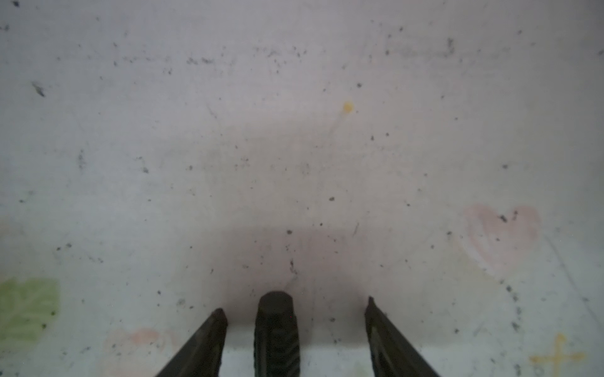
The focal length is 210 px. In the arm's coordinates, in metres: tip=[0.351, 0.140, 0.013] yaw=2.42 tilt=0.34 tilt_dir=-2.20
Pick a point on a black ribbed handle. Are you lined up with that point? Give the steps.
Black ribbed handle: pixel (276, 326)
Going straight down, the gripper lands at: (293, 319)
Offset right in the image ≈ -0.007 m
Offset up in the image ≈ 0.005 m (measured parallel to the ground, though from here the point appears below the landing spot)
Image right, in the arm's axes = (cos(yaw), sin(yaw)) = (cos(2.42), sin(2.42)) = (-0.751, 0.661)
Image up, in the arm's axes = (-sin(yaw), cos(yaw)) = (-0.661, -0.751)
Move = offset right * image right + offset up * image up = -0.007 * (-0.751, 0.661) + 0.005 * (-0.661, -0.751) = (0.002, -0.008) m
New position = tip + move = (0.351, 0.140) + (0.002, -0.008) = (0.353, 0.132) m
Length of the move = sqrt(0.002^2 + (-0.008)^2) = 0.008 m
Lined up (within 0.02 m)? 0.008 < 0.02, so yes
